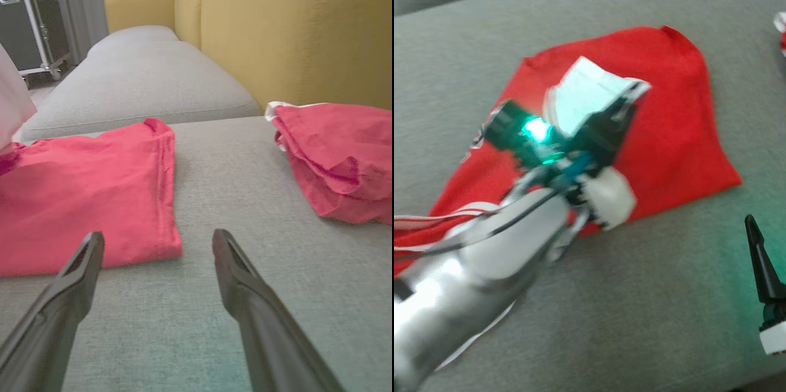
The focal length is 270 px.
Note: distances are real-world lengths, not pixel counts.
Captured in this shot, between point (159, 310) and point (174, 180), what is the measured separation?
134 mm

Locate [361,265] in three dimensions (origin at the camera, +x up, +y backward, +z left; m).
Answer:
(-0.046, -0.188, -0.107)

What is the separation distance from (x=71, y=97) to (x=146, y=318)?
2.045ft

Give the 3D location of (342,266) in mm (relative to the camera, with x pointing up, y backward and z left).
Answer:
(-46, -186, -95)

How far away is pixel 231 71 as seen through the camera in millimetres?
893

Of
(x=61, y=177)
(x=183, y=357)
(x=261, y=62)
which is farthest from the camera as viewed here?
(x=261, y=62)

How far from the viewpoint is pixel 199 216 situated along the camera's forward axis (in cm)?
21.7

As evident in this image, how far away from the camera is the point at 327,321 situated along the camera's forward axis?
156 millimetres

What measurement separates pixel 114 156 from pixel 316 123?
0.190 m

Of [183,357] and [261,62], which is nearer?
[183,357]

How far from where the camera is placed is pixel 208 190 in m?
0.247

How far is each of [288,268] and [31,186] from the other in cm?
21.0

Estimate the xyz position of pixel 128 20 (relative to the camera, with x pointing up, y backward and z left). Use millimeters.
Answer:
(1515, -2347, 582)

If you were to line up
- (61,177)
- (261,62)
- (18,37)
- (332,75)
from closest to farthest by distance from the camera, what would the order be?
(61,177), (332,75), (261,62), (18,37)

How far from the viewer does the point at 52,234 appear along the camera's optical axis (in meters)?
0.174

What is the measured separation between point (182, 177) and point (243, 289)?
19.2 cm

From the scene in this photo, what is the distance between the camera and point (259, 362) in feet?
0.211

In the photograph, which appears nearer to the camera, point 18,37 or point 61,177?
point 61,177

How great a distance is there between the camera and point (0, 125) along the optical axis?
0.662 feet

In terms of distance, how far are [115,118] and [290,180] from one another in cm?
41.8

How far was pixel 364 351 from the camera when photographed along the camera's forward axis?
5.69 inches

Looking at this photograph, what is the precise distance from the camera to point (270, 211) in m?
0.225
